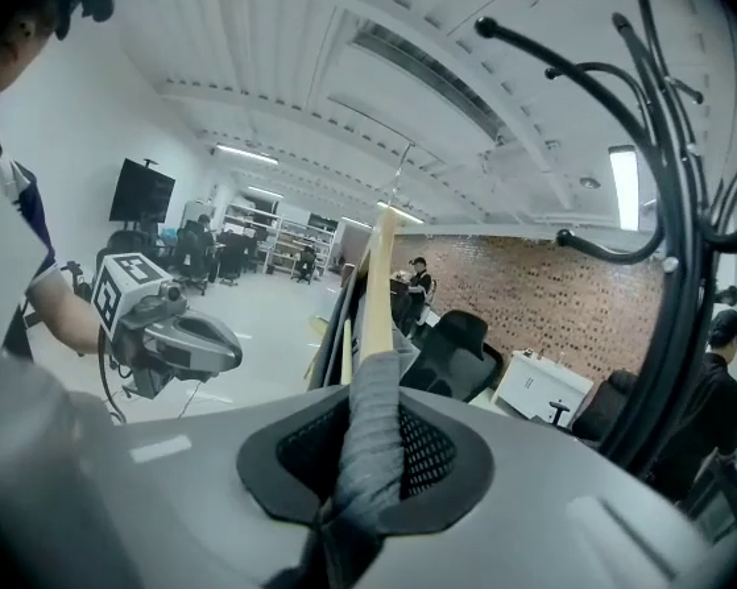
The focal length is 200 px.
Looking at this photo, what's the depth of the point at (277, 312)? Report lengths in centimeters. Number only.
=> 316
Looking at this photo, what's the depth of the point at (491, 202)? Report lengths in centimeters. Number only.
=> 284
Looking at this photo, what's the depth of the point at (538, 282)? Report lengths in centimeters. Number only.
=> 234
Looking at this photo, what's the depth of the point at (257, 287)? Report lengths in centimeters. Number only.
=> 399
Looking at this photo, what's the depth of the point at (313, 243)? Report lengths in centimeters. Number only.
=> 489
